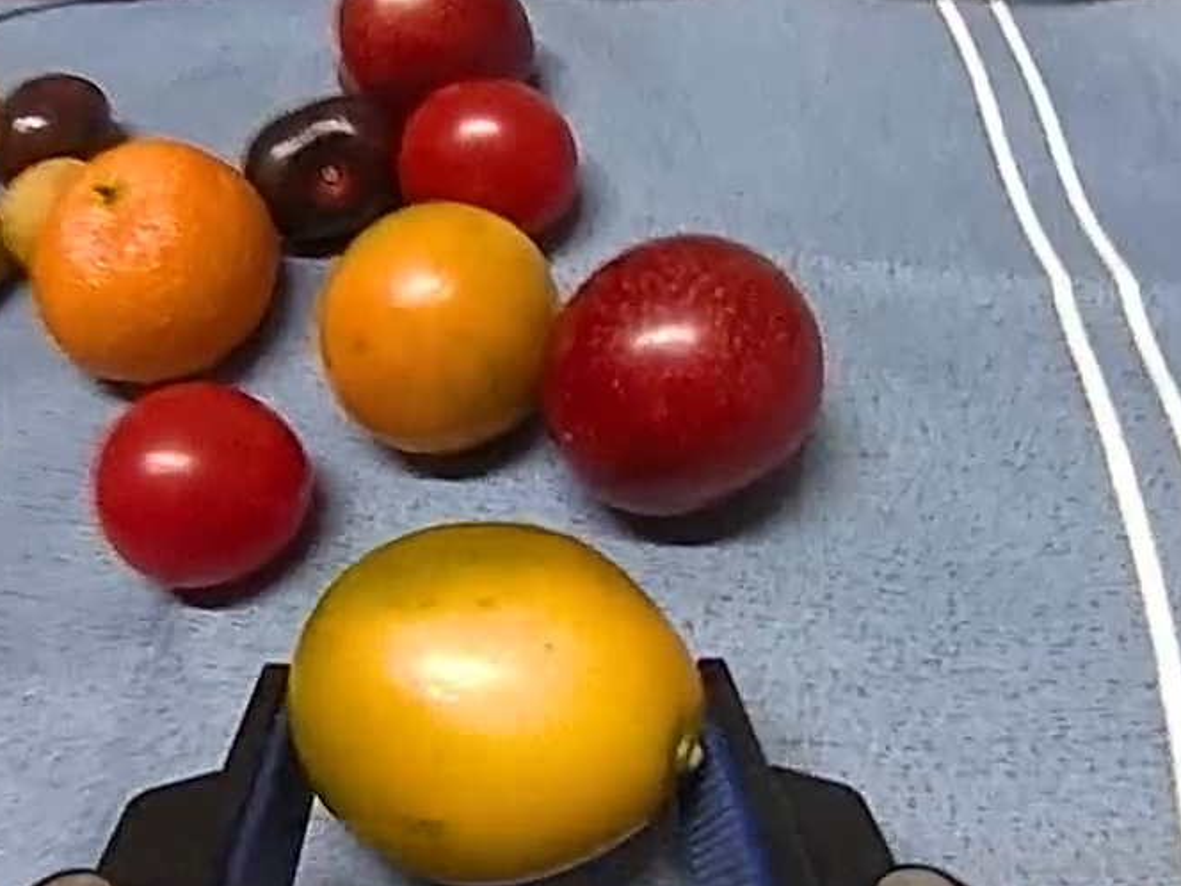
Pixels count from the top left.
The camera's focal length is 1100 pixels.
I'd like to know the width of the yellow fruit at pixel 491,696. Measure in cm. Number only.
3.9
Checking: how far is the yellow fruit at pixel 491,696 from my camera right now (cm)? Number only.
9.8
